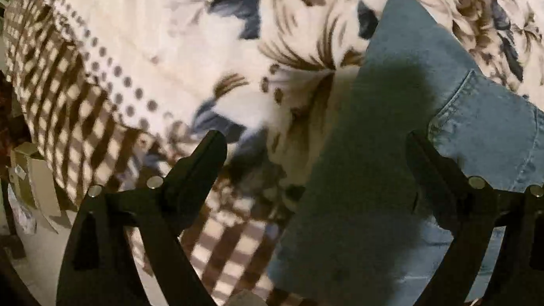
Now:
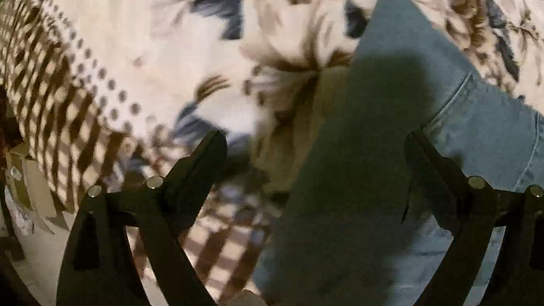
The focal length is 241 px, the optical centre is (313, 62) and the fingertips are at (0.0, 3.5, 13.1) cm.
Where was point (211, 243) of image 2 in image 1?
[226, 238]
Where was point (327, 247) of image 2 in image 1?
[333, 247]
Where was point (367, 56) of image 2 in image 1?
[373, 58]
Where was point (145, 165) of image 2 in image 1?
[161, 161]
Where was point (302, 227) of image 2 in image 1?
[312, 227]
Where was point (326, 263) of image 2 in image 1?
[332, 263]
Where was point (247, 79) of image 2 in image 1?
[265, 77]
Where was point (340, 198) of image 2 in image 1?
[345, 198]
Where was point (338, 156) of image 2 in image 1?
[346, 156]
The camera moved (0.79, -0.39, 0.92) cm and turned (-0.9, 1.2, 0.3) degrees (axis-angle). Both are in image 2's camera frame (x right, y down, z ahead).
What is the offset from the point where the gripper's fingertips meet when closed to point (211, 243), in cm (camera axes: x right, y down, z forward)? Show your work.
In image 1: (226, 238)
Lens distortion: too large to triangulate
Depth by eye ≈ 14.2 cm
Right of the camera ≈ -8.2 cm
Down from the camera ≈ 14.6 cm
Offset = (right, down, depth) - fingertips = (-8.2, 14.6, 14.2) - (0.0, 3.5, 13.1) = (-8.2, 11.1, 1.1) cm
Between the fingers? no
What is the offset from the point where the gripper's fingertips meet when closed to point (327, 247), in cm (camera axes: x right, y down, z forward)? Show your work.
In image 1: (333, 247)
Lens distortion: too large to triangulate
Depth by eye ≈ 14.4 cm
Right of the camera ≈ 1.1 cm
Down from the camera ≈ 14.1 cm
Offset = (right, down, depth) - fingertips = (1.1, 14.1, 14.4) - (0.0, 3.5, 13.1) = (1.1, 10.6, 1.3) cm
Between the fingers? no
